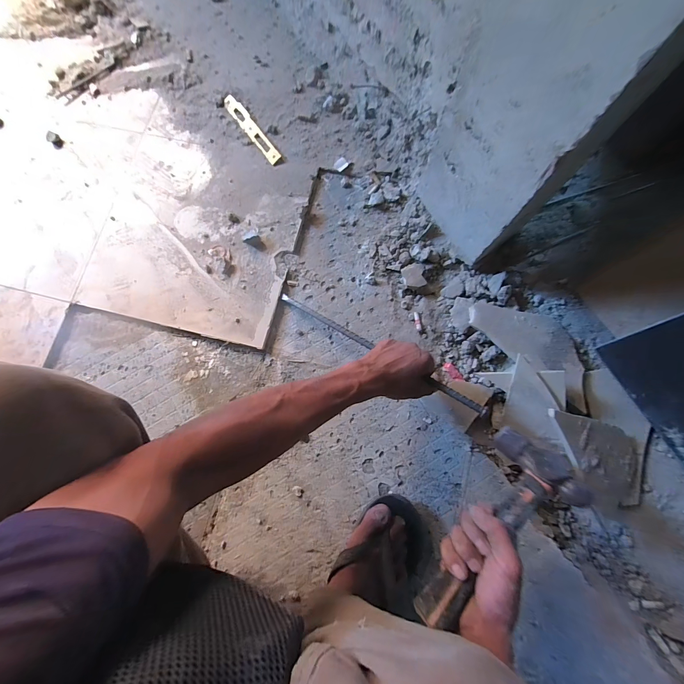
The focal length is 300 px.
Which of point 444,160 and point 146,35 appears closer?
point 444,160

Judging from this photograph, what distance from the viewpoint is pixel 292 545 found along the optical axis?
501 mm

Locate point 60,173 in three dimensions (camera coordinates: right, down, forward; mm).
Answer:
(-594, -355, 641)

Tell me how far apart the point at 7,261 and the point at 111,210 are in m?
0.22

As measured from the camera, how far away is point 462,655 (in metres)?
0.15

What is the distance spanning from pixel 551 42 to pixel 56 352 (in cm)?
84.5

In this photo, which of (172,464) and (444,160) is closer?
(172,464)

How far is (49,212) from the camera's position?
0.62 meters

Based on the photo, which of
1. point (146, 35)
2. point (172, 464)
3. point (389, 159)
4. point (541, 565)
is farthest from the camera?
point (146, 35)

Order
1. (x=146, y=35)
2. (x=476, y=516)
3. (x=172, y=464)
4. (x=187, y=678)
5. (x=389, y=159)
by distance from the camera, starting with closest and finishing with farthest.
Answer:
(x=187, y=678) → (x=172, y=464) → (x=476, y=516) → (x=389, y=159) → (x=146, y=35)

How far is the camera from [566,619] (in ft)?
1.50

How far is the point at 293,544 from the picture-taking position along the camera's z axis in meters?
0.50

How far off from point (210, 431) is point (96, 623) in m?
0.13

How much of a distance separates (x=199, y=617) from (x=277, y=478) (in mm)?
336

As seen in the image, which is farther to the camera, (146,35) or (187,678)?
(146,35)

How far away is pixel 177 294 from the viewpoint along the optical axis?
1.898 ft

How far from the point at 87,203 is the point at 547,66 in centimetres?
79.7

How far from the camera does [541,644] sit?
0.45m

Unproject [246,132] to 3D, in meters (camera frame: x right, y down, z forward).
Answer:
(-0.199, -0.440, 0.638)

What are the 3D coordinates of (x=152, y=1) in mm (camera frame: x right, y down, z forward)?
(-447, -805, 718)

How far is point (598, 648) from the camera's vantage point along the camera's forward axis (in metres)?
0.45

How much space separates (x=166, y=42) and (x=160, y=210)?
0.42m

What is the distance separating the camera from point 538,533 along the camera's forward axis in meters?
0.49
